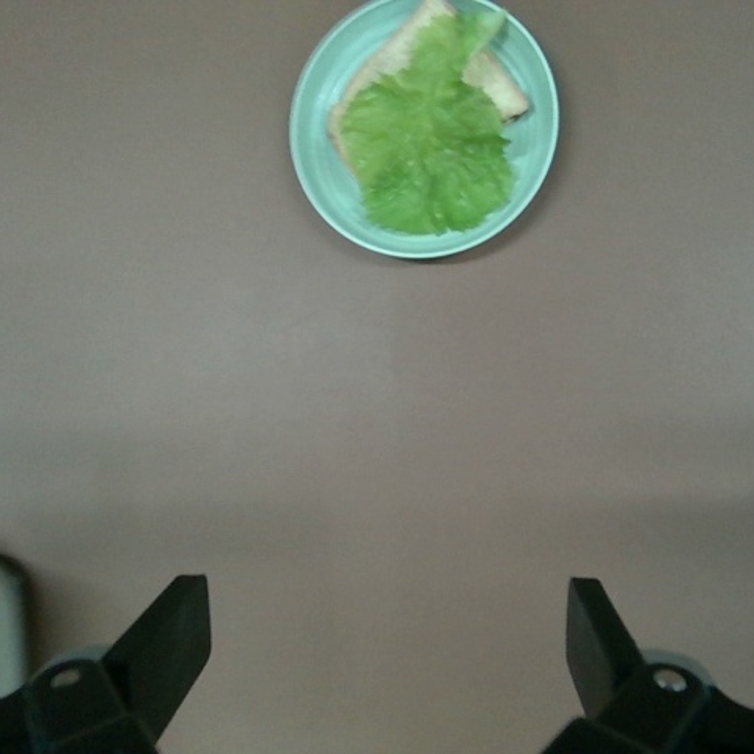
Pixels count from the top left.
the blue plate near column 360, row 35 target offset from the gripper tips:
Left by 40 millimeters, up by 298 millimeters and forward by 318 millimeters.
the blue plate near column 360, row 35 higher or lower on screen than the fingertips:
Higher.
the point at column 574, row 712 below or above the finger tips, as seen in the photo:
Below.
